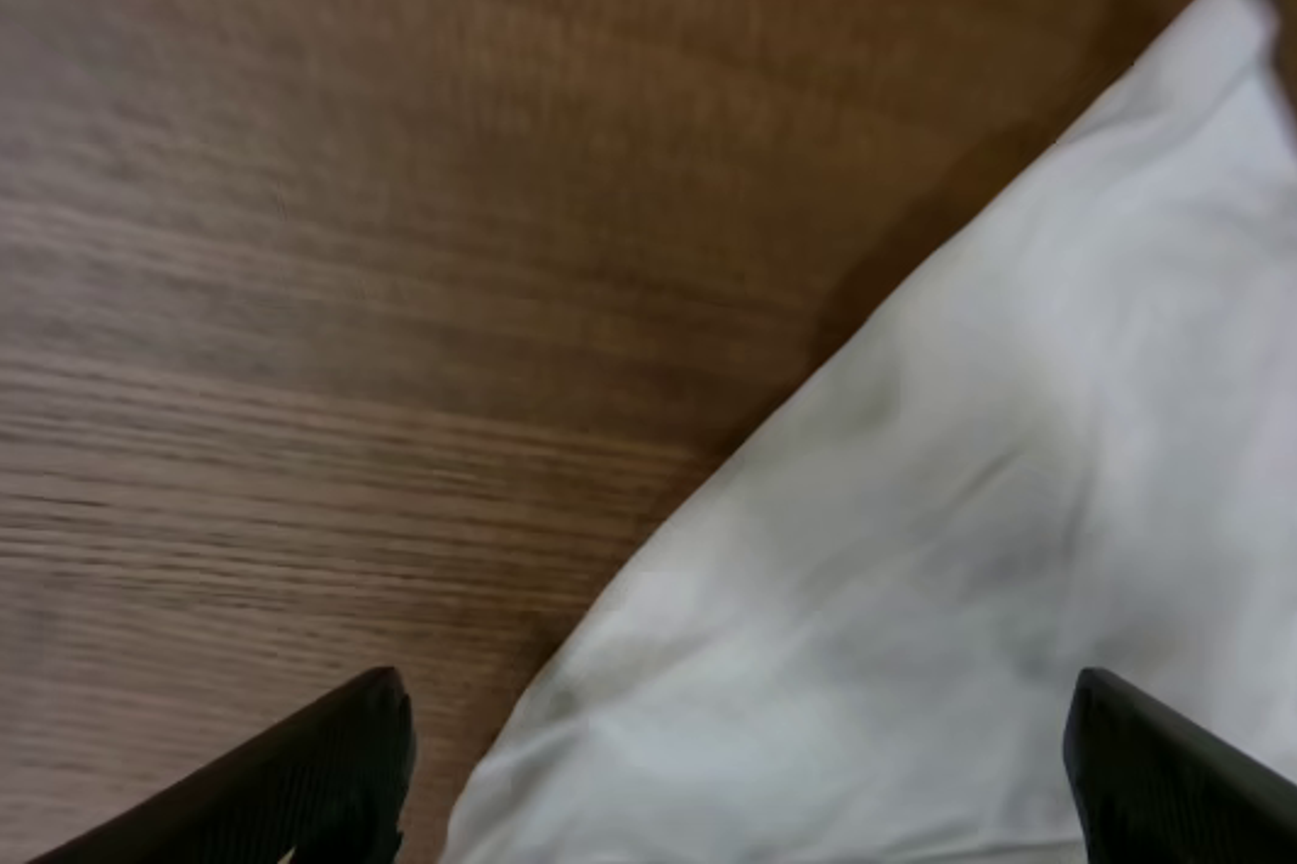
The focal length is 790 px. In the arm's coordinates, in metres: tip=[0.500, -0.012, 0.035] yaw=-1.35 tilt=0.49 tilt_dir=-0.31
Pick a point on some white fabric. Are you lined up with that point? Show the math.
White fabric: at (1130, 463)
Going straight down, the gripper lands at: (671, 608)
Offset right in the picture: about 0.097 m
Offset up in the picture: about 0.024 m
Picture right, in the arm's axes = (cos(yaw), sin(yaw)) = (cos(-1.35), sin(-1.35)) = (0.219, -0.976)
Picture up, in the arm's axes = (-sin(yaw), cos(yaw)) = (0.976, 0.219)
Move = offset right * picture right + offset up * picture up = 0.097 * (0.219, -0.976) + 0.024 * (0.976, 0.219) = (0.045, -0.089) m
New position = tip + move = (0.500, -0.012) + (0.045, -0.089) = (0.545, -0.101) m
Distance to move = sqrt(0.045^2 + (-0.089)^2) = 0.100 m
Lined up (within 0.02 m)? 0.100 >= 0.02, so no
